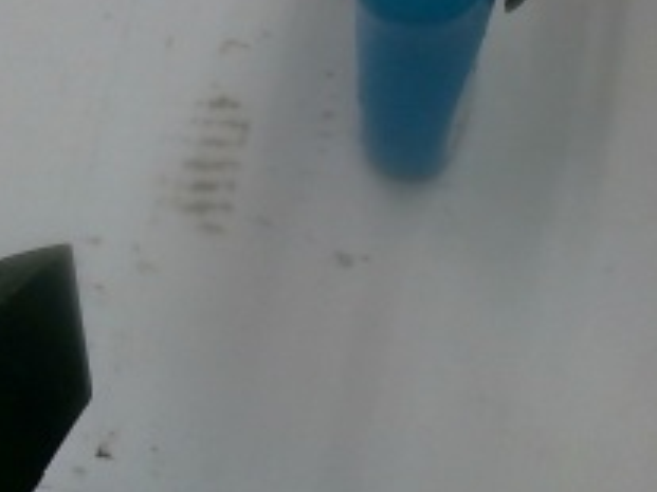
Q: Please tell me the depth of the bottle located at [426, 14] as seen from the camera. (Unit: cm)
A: Approx. 20 cm
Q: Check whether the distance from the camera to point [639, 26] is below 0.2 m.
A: Nope
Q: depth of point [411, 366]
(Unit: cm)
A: Approx. 32 cm
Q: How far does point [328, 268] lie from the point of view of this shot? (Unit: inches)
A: Approx. 13 in
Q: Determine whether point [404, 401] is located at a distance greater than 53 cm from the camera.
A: Nope
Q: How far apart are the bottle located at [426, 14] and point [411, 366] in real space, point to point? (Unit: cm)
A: Approx. 17 cm
